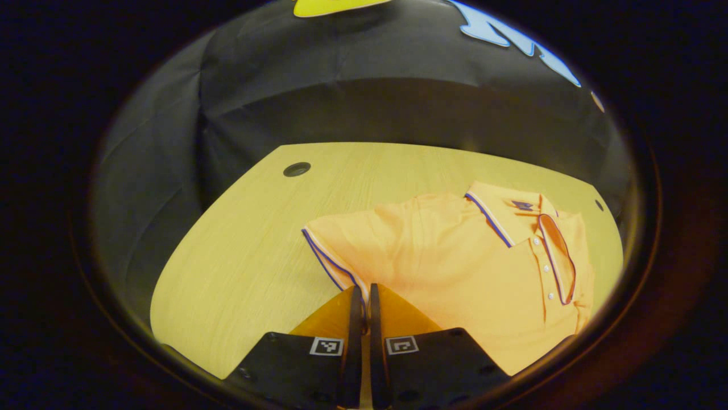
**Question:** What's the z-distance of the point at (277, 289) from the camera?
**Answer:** Estimated at 6.0 inches.

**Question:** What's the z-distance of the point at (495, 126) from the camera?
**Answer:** Estimated at 12.3 inches.

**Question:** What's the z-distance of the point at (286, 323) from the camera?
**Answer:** Estimated at 4.8 inches.

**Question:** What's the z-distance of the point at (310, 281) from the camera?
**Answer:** Estimated at 6.3 inches.

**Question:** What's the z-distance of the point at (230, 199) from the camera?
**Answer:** Estimated at 11.1 inches.

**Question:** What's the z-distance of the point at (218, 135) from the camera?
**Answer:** Estimated at 19.0 inches.

